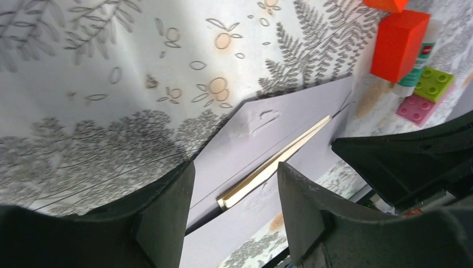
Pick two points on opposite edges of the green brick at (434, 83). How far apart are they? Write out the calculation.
True size ≈ 3.5 cm
Edge pixels: (428, 99), (440, 71)
Size in pixels = sqrt((440 - 428)^2 + (99 - 71)^2) = 30 px
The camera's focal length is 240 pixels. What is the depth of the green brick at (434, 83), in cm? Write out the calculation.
Depth = focal length * true size / size in pixels = 240 * 3.5 / 30 = 28.0 cm
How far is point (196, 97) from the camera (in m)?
0.130
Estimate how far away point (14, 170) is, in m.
0.099
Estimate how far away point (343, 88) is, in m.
0.211
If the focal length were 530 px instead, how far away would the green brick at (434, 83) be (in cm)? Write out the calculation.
Depth = focal length * true size / size in pixels = 530 * 3.5 / 30 = 61.8 cm
